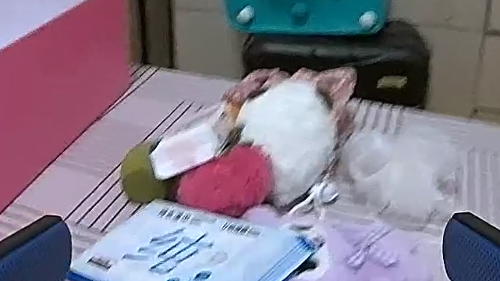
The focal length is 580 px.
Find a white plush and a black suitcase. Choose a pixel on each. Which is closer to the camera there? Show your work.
White plush: pixel (287, 120), depth ≈ 38.2 cm
Black suitcase: pixel (391, 60), depth ≈ 104.0 cm
Compare the depths: 38.2 < 104.0
Closer to the camera: white plush
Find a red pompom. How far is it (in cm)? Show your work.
Pixel: (235, 180)
Opposite edges: (190, 206), (270, 164)
Apparent size = sqrt((270 - 190)^2 + (206 - 164)^2) = 90 px
Physical size ≈ 5.6 cm
Depth = focal length * physical size / apparent size = 580 * 5.6 / 90 = 36.1 cm
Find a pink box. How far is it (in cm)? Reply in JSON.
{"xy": [19, 60], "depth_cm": 37.9}
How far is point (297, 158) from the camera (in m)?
0.38
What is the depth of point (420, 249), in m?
0.35
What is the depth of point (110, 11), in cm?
50.5
